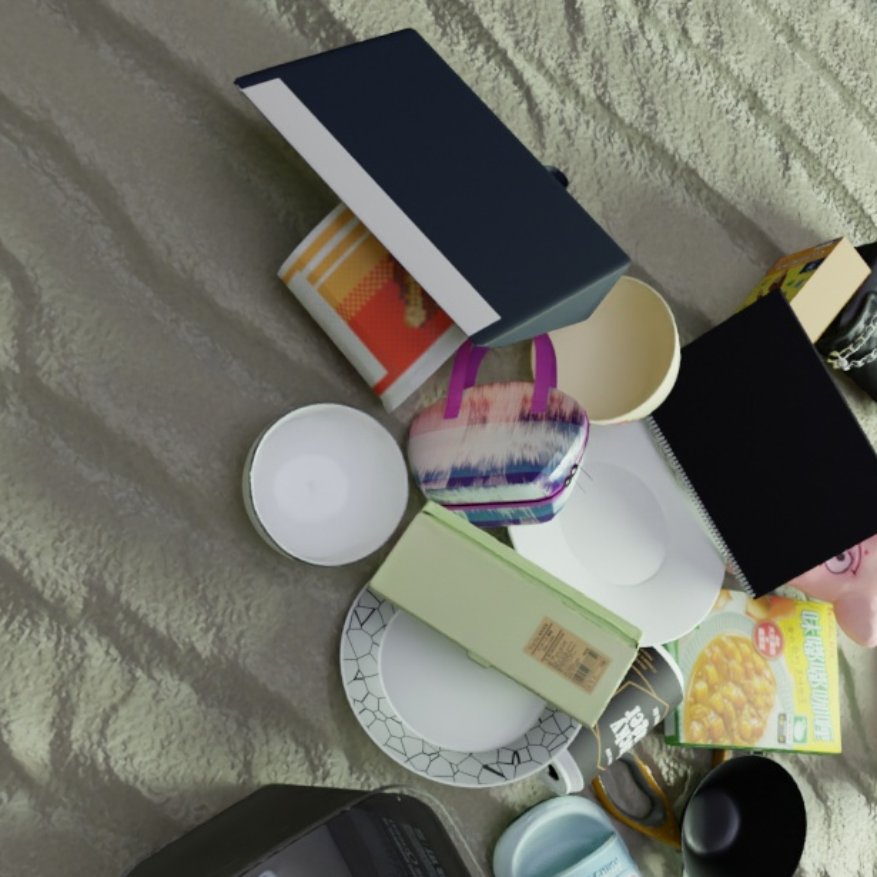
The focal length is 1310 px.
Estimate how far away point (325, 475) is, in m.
0.886
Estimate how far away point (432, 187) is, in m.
0.896
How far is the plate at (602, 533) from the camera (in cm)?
104.0
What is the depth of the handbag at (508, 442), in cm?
97.4
